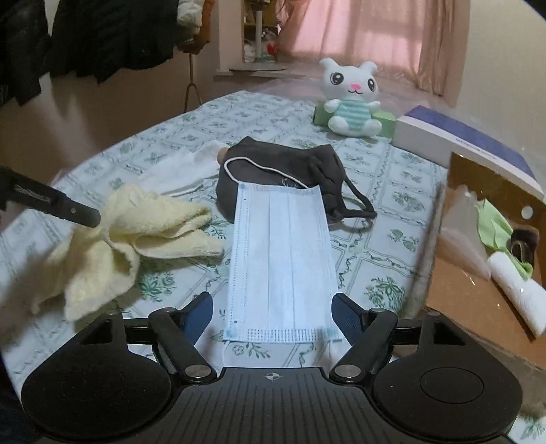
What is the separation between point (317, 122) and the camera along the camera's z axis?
52.5cm

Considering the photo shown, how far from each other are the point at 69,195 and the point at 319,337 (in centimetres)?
42.0

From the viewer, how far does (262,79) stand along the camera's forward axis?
134.1 cm

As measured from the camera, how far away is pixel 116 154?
409 millimetres

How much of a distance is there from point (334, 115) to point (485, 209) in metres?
0.33

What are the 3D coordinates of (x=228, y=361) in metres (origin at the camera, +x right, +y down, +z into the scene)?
(-0.032, 0.091, 0.170)

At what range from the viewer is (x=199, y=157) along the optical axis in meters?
0.36

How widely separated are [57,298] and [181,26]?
105.0 centimetres

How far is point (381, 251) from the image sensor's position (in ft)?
0.82

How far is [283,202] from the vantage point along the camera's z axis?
0.913 ft

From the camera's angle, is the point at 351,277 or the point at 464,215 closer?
the point at 351,277

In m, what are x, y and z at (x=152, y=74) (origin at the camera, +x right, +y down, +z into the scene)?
(-0.676, -0.916, 1.127)

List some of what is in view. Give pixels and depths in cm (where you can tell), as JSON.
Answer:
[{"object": "cardboard box", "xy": [478, 283], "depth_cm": 21.1}, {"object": "dark grey pouch", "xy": [283, 167], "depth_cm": 30.6}, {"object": "white roll", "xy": [515, 293]}, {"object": "bed", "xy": [375, 252], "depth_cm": 25.0}, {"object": "white bunny plush", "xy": [353, 99], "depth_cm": 43.6}, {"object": "green cloth", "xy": [494, 225]}]

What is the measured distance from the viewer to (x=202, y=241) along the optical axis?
0.23 meters

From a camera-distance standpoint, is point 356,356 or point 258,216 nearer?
point 356,356

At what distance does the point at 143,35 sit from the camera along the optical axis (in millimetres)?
607

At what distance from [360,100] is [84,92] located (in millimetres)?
1290

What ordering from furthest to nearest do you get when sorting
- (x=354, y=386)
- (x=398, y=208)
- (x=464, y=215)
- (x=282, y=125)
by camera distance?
(x=282, y=125), (x=398, y=208), (x=464, y=215), (x=354, y=386)
